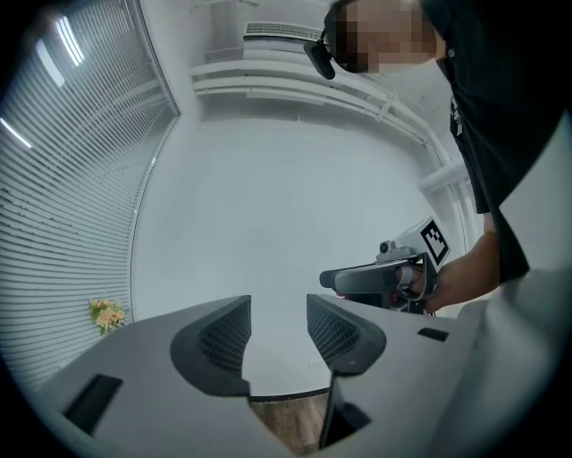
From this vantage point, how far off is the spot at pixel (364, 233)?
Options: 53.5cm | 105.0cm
105.0cm
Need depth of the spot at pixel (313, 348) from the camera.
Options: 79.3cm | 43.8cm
79.3cm
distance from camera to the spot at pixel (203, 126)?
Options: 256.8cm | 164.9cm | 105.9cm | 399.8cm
105.9cm
